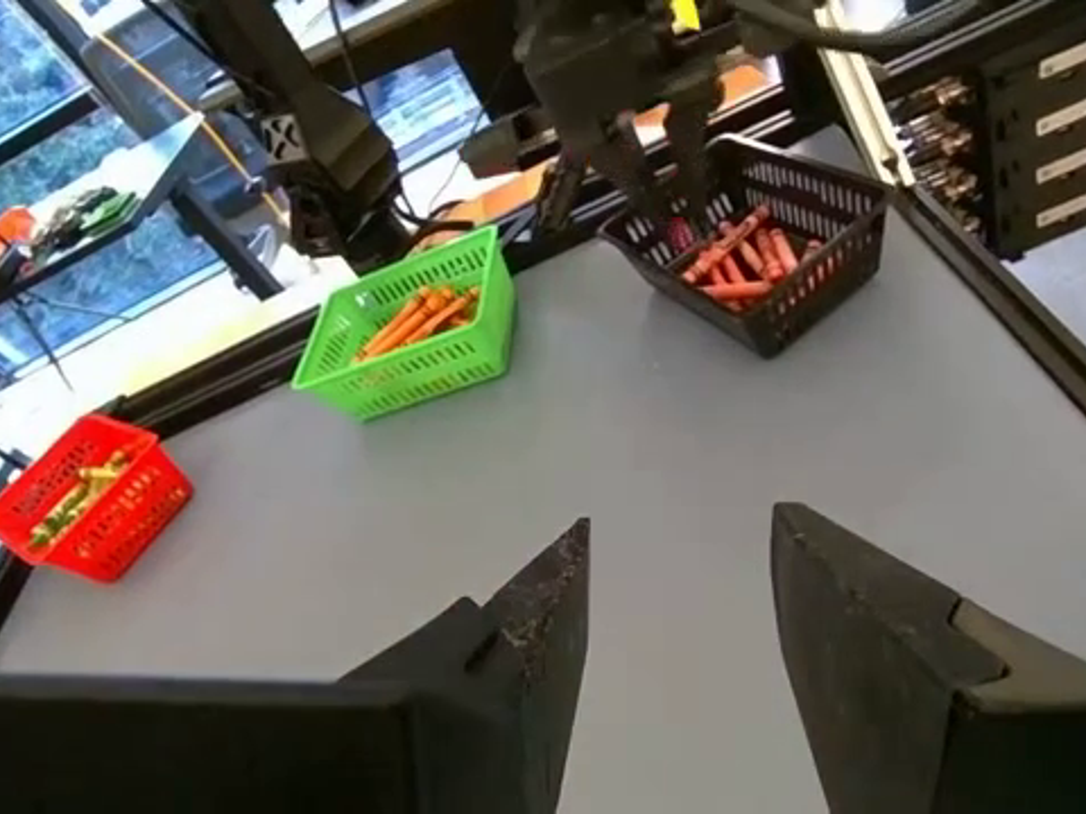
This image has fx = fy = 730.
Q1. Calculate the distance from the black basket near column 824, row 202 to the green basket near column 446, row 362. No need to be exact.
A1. Looks like 10 in.

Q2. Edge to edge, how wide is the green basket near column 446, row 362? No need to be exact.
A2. I'd estimate 6 in.

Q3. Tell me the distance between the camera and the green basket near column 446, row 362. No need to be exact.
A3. Maybe 19 in.

